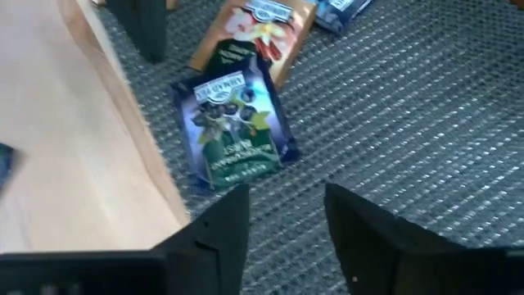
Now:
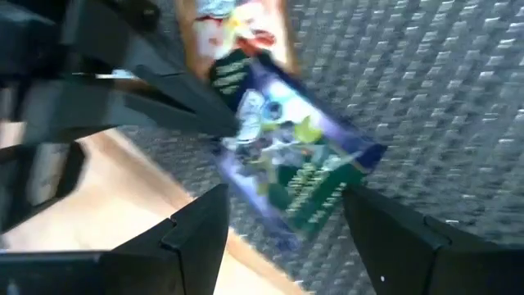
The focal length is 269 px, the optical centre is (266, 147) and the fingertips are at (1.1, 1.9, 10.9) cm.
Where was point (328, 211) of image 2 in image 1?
[241, 178]
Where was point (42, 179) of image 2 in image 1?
out of view
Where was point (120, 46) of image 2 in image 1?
out of view
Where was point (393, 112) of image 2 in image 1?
[321, 139]
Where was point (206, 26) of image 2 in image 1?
[241, 15]
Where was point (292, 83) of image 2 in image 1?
[269, 88]
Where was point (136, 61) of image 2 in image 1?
out of view
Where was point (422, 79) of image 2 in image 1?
[345, 131]
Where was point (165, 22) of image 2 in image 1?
out of view
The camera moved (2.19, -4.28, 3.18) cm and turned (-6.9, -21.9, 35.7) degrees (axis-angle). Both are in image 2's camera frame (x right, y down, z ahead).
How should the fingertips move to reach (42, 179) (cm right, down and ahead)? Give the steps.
In image 1: out of view, so can't triangulate
Estimated depth ≈ 13.4 cm
Right of the camera = (x - centre x) · depth / focal length = (42 - 266) · 13.4 / 269 = -11.2 cm
Down from the camera = (y - centre y) · depth / focal length = (179 - 147) · 13.4 / 269 = 1.6 cm
Offset = (right, down, depth) - fingertips = (-11.2, 1.6, 13.4) - (1.1, 1.9, 10.9) = (-12.3, -0.3, 2.5) cm
Is that point where the fingertips would close? no
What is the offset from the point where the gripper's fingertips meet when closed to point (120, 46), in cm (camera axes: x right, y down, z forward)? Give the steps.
In image 1: out of view, so can't triangulate
Estimated depth ≈ 11.6 cm
Right of the camera = (x - centre x) · depth / focal length = (120 - 266) · 11.6 / 269 = -6.3 cm
Down from the camera = (y - centre y) · depth / focal length = (46 - 147) · 11.6 / 269 = -4.4 cm
Offset = (right, down, depth) - fingertips = (-6.3, -4.4, 11.6) - (1.1, 1.9, 10.9) = (-7.4, -6.3, 0.7) cm
Is that point where the fingertips would close? no
